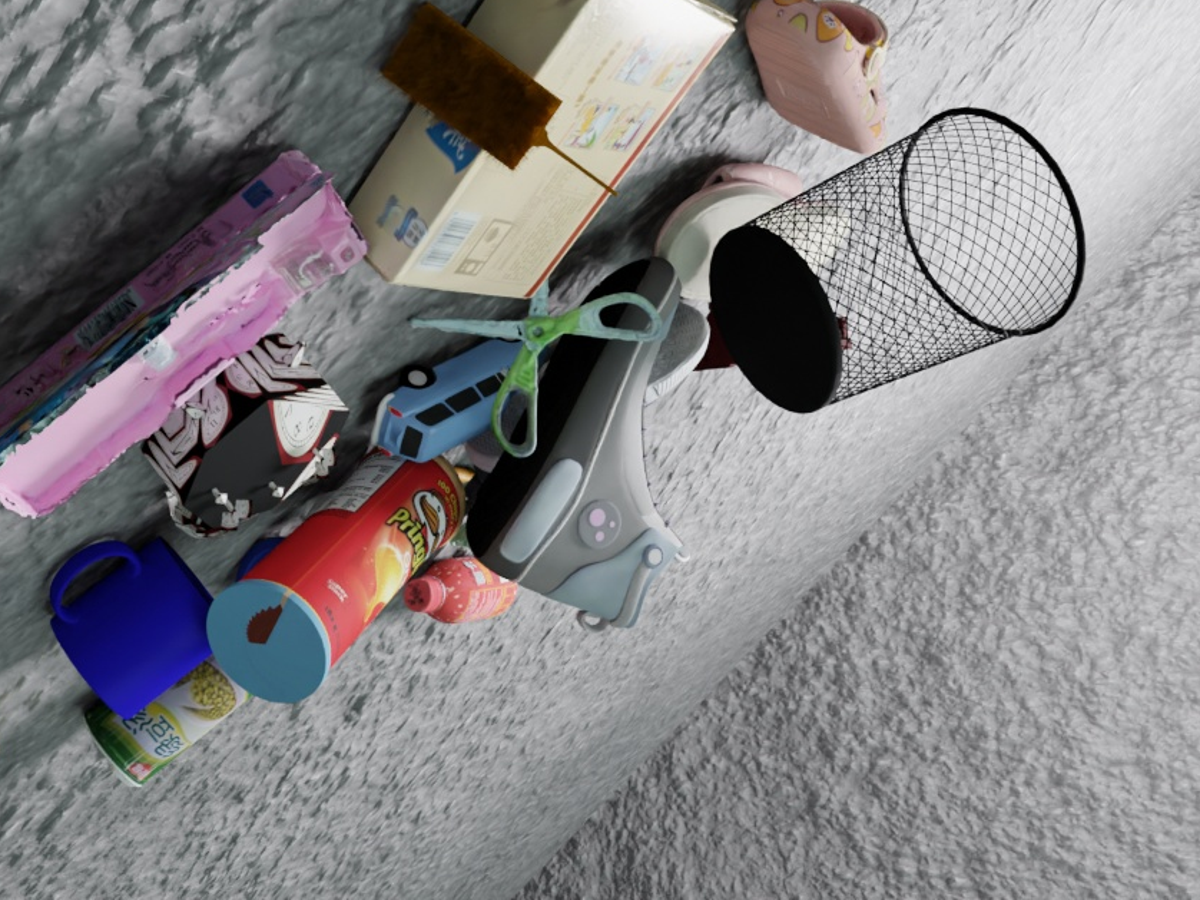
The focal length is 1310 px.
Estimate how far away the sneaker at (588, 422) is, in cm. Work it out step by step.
Edge pixels: (666, 260), (493, 571)
True span across the line of sight ≈ 25.8 cm
Span in the image = √((666 - 493)² + (571 - 260)²) = 356 px
Distance = focal length × true span / span in the image = 1310 × 25.8 / 356 = 94.9 cm
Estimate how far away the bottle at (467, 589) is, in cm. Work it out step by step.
Edge pixels: (402, 597), (518, 587)
True span across the line of sight ≈ 10.7 cm
Span in the image = √((518 - 402)² + (597 - 587)²) = 116 px
Distance = focal length × true span / span in the image = 1310 × 10.7 / 116 = 120.8 cm
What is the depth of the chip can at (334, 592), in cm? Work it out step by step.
Edge pixels: (230, 678), (448, 461)
True span across the line of sight ≈ 20.2 cm
Span in the image = √((448 - 230)² + (678 - 461)²) = 308 px
Distance = focal length × true span / span in the image = 1310 × 20.2 / 308 = 85.9 cm
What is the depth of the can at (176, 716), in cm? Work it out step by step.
Edge pixels: (103, 754), (215, 666)
True span across the line of sight ≈ 10.3 cm
Span in the image = √((215 - 103)² + (754 - 666)²) = 142 px
Distance = focal length × true span / span in the image = 1310 × 10.3 / 142 = 95.0 cm
